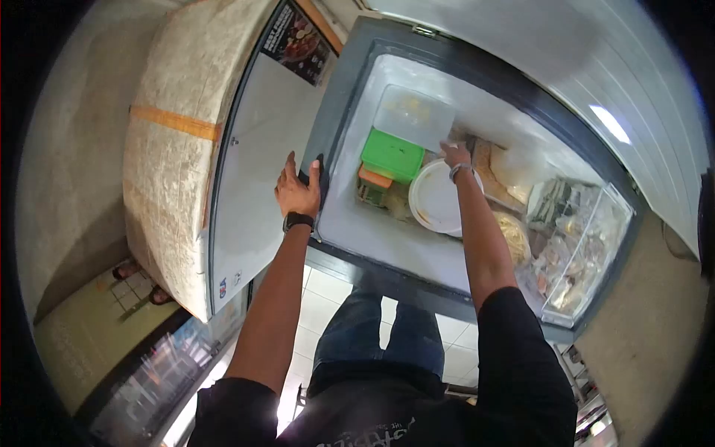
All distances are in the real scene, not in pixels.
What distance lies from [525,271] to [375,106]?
31.07 inches

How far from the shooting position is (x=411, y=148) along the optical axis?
70.7 cm

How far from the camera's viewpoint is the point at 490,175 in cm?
85.3

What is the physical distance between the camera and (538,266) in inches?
24.96

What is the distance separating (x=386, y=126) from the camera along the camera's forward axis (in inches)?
26.33

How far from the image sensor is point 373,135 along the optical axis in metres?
0.708

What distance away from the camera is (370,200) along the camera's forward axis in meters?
0.959

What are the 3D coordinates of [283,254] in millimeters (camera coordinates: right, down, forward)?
(-151, 53, 399)

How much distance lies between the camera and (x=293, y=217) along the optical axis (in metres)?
0.471

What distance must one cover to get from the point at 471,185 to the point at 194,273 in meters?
0.814

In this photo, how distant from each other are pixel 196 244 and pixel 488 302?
2.290 feet

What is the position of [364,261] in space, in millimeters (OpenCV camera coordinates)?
(-4, 88, 548)

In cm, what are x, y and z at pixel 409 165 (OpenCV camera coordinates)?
(15.1, -20.6, 76.5)

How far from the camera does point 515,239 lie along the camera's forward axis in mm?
745

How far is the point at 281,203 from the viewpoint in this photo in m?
0.475
